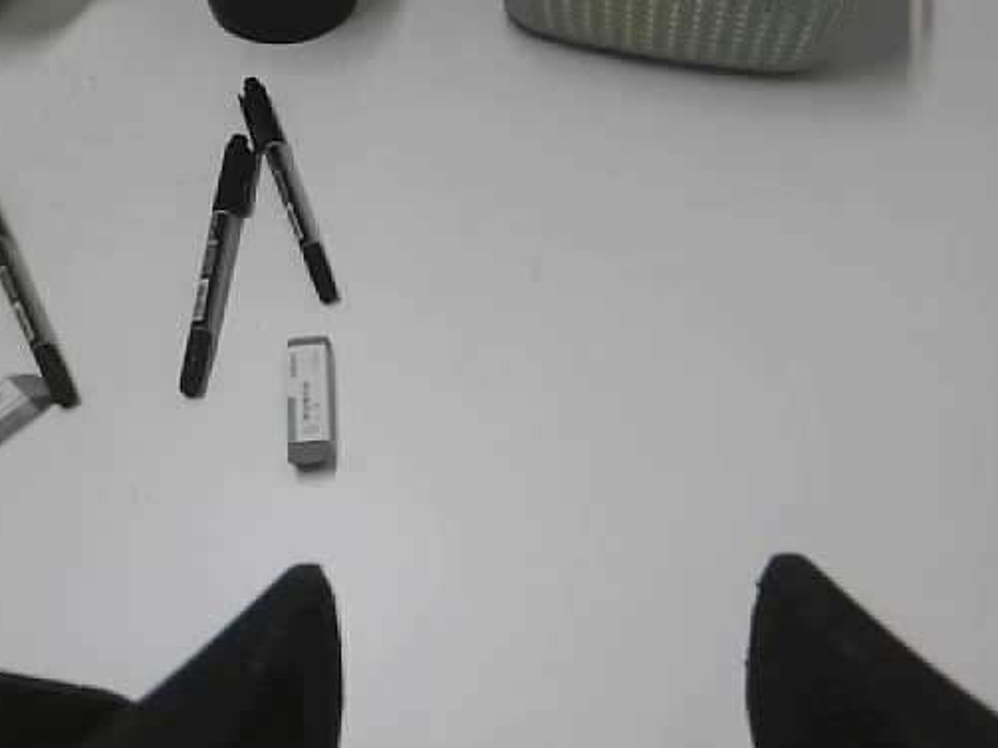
Is the eraser near (x=308, y=362) sitting left or right of the fingertips?
(A) right
(B) left
Answer: B
44 centimeters forward along the gripper axis — would that still leave it short of the slim black pen near (x=233, y=199)?
(A) Yes
(B) No
Answer: B
What is the forward (approach-axis) distance from the jaw tips to the eraser near (x=308, y=362)?
(A) 17.7 centimeters
(B) 25.2 centimeters
(C) 36.0 centimeters
(D) 51.4 centimeters
Answer: B
how far is the slim black pen near (x=233, y=199) off the gripper centerline, left or right?
(A) left by 13.0 centimeters
(B) right by 13.0 centimeters
Answer: A
